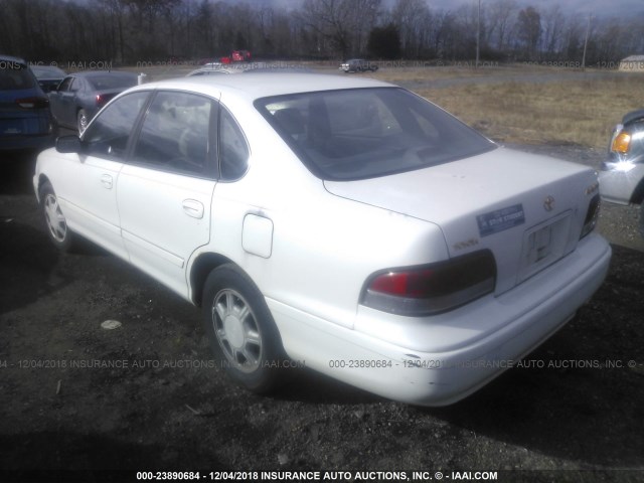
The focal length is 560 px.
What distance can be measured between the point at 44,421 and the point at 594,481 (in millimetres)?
2599

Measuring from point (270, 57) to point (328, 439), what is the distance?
57.2m

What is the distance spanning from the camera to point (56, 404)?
9.73 feet

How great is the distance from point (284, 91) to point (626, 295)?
2848mm

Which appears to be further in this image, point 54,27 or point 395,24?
point 395,24

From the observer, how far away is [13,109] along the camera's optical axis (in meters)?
7.73

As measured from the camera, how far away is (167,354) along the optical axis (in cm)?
346

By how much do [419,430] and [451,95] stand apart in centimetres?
2157

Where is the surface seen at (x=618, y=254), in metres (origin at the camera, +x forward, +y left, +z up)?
(4.83, -2.57, -0.11)

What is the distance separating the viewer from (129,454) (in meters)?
2.58

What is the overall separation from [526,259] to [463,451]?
931 millimetres

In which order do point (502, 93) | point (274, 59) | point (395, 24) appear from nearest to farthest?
point (502, 93)
point (274, 59)
point (395, 24)

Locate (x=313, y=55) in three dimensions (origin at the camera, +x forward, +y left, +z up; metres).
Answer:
(68.25, 1.05, 22.73)

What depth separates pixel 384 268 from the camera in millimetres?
2152

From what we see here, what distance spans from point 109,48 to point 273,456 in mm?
64270

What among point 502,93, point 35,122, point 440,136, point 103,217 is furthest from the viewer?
point 502,93

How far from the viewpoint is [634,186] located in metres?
4.97

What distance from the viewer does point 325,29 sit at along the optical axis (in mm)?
73938

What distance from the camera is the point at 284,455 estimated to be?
2568 millimetres

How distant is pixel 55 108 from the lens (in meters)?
12.7

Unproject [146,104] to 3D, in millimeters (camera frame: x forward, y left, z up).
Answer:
(3697, 1164, 911)

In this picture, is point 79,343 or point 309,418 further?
point 79,343
